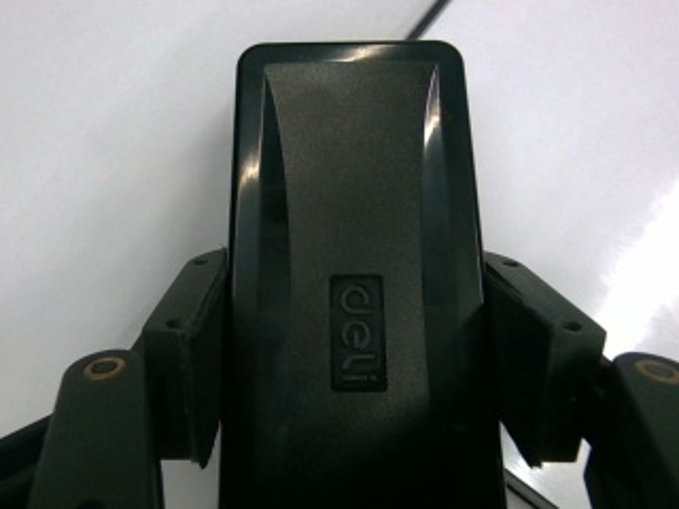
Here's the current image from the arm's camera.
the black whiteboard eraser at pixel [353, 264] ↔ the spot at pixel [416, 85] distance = 0.04m
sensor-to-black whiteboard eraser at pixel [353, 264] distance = 0.08m
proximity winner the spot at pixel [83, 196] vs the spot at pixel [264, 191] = The spot at pixel [264, 191]
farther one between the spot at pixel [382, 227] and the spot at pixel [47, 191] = The spot at pixel [47, 191]
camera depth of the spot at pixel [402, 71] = 0.09m
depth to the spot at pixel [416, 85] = 0.09m
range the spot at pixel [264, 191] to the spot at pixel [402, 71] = 0.04m
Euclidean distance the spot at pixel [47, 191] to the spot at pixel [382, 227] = 0.10m
